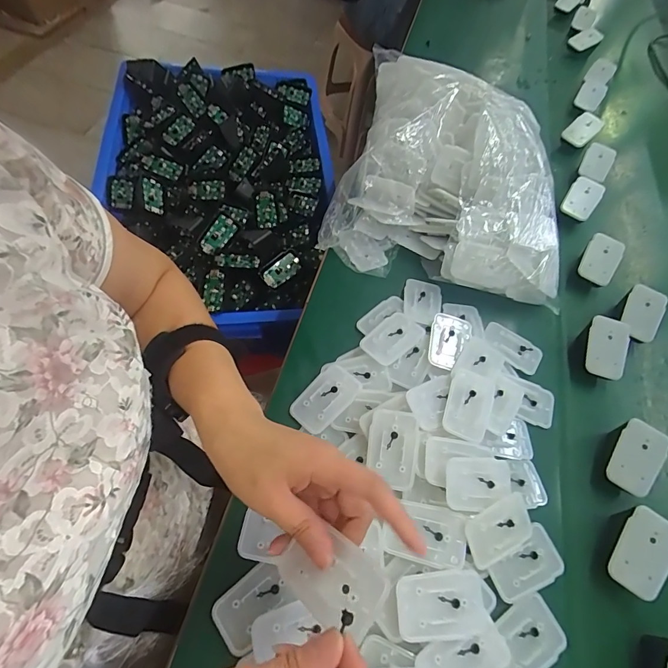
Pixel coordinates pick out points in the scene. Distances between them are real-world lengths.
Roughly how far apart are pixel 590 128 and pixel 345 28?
3.350 ft

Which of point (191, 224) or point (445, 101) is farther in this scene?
point (191, 224)

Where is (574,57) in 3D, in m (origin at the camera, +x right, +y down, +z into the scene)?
(0.476, -0.543, 0.767)

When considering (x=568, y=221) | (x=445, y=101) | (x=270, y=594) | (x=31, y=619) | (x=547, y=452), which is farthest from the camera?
(x=568, y=221)

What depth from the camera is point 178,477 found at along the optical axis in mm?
359

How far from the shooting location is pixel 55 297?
201 mm

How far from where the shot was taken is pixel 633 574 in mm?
315

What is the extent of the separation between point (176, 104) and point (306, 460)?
767 millimetres

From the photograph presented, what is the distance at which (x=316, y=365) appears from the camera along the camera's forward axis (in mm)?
415

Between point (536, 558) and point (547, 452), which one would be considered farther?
point (547, 452)

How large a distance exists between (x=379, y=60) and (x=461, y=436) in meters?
0.510

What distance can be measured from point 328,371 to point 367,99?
4.585ft

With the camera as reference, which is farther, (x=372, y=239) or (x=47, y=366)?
(x=372, y=239)

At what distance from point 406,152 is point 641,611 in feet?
1.688

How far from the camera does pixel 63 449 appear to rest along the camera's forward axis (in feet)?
0.669

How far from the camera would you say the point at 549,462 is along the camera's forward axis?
0.379 meters

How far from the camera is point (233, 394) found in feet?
0.937

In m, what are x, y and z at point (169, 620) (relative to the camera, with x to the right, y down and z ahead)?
(-0.138, 0.243, 0.331)

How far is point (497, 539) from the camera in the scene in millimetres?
322

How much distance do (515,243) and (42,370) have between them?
0.433m

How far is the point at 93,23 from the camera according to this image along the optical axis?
5.243 ft

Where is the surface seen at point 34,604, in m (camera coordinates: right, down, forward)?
(-0.136, 0.124, 0.181)

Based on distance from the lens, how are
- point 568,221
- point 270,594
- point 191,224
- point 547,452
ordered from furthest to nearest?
point 191,224 → point 568,221 → point 547,452 → point 270,594
